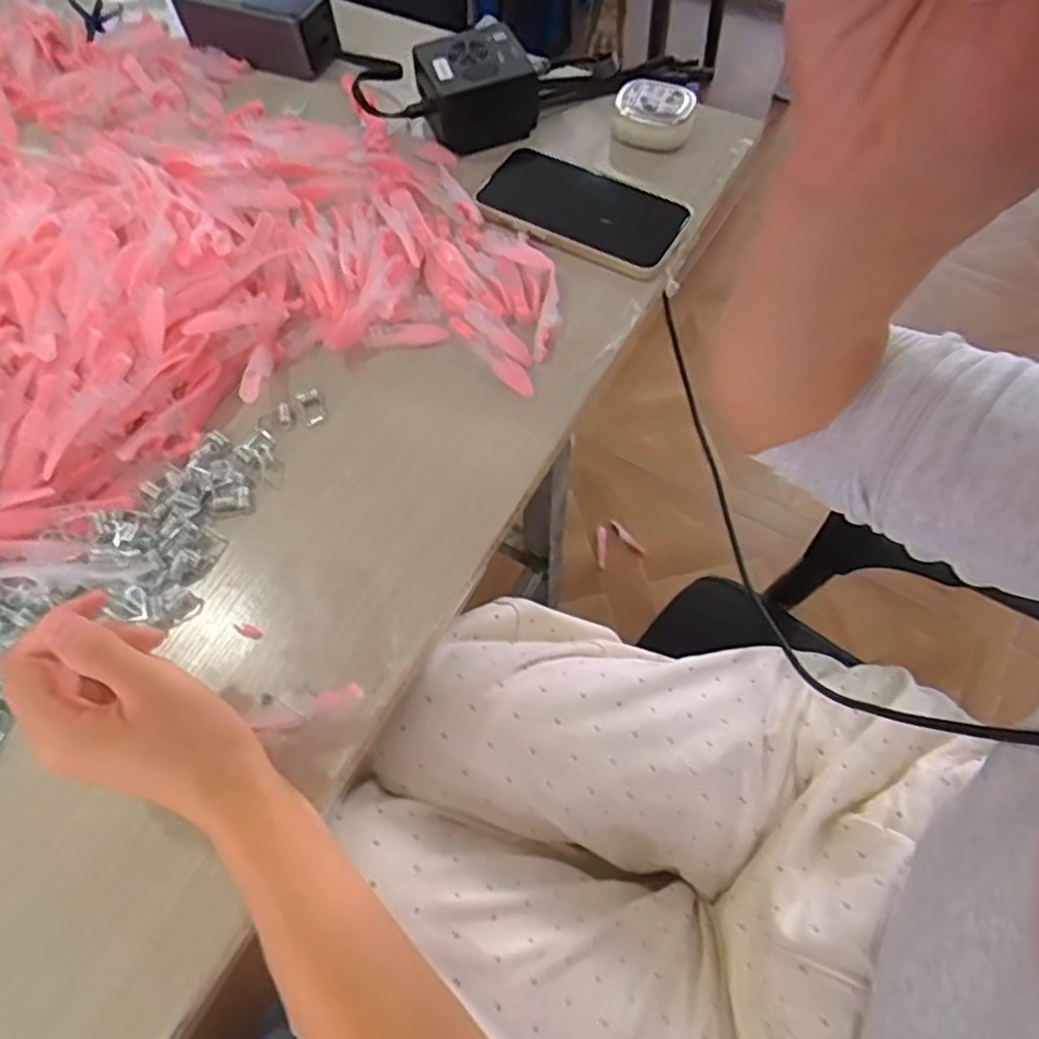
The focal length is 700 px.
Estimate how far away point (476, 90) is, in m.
0.500
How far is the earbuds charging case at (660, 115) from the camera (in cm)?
52.6
